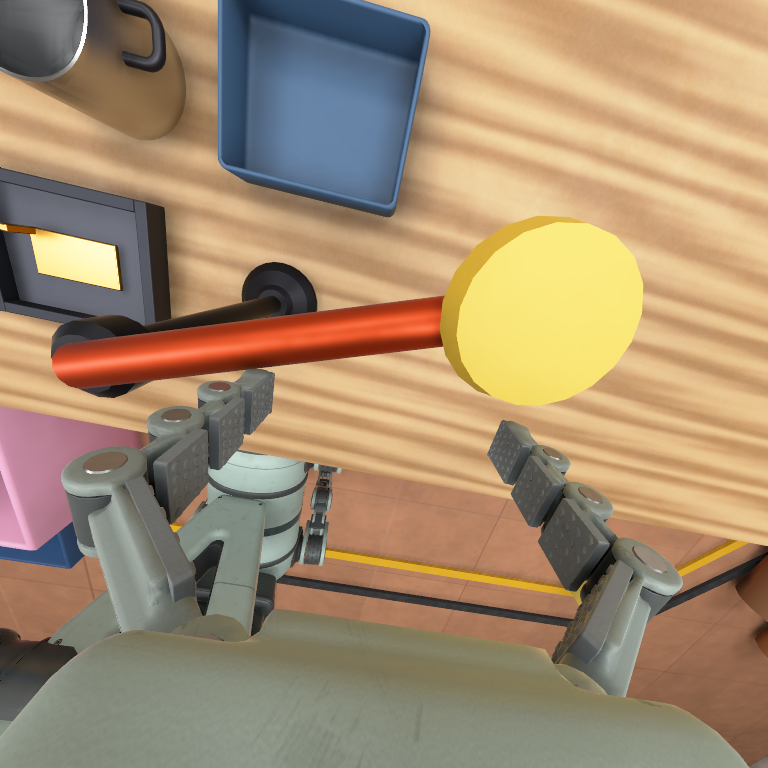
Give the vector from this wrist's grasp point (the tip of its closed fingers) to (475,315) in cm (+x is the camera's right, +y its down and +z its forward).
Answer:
(3.3, -4.2, -4.2)

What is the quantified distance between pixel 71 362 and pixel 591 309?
8.92 inches

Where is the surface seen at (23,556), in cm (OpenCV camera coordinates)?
(-185.4, 88.7, 147.5)

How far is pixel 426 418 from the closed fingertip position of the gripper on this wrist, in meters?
0.36

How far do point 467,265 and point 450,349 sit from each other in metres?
0.03

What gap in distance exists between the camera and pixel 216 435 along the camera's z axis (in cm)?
9.8

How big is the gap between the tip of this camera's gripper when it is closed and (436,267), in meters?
0.32

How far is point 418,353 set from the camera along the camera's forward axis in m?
0.45

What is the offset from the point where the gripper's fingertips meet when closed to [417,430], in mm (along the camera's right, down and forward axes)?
(58, 66, 357)

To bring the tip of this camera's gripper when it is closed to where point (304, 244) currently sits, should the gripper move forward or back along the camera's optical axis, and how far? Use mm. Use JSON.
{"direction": "forward", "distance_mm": 248}

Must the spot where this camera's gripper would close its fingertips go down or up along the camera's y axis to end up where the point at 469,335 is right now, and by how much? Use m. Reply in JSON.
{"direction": "up", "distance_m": 0.035}

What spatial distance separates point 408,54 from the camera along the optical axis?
0.31 meters

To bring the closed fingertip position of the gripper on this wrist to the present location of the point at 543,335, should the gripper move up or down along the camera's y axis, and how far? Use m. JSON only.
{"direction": "up", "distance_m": 0.035}

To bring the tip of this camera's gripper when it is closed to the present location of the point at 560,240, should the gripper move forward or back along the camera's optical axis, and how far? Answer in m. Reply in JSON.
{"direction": "back", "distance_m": 0.052}

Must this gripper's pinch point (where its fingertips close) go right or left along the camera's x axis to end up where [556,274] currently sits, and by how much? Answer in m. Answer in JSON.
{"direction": "right", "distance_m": 0.059}

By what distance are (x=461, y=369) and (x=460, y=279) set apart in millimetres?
36

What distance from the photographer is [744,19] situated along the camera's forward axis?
0.31 metres

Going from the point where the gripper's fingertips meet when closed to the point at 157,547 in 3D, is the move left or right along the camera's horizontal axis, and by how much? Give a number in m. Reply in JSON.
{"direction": "left", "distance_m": 0.045}

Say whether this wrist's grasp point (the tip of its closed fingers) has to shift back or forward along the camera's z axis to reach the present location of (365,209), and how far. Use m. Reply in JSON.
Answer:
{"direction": "forward", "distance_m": 0.210}

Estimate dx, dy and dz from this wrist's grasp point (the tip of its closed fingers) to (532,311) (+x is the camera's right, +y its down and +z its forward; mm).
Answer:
(53, -43, -43)
